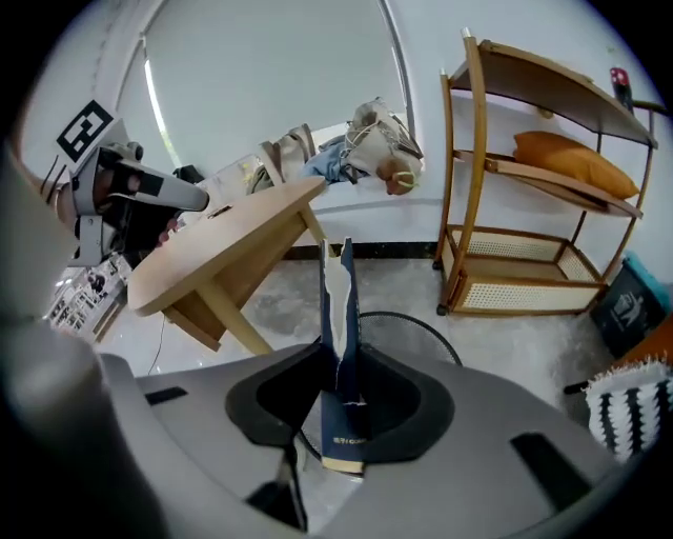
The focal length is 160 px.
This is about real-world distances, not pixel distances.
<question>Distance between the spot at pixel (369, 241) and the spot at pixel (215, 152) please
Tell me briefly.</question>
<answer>roughly 119 centimetres</answer>
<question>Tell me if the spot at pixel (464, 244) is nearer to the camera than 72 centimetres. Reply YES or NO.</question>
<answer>YES</answer>
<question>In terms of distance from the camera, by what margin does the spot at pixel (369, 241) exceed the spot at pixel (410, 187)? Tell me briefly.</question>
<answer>Estimated 32 centimetres.</answer>
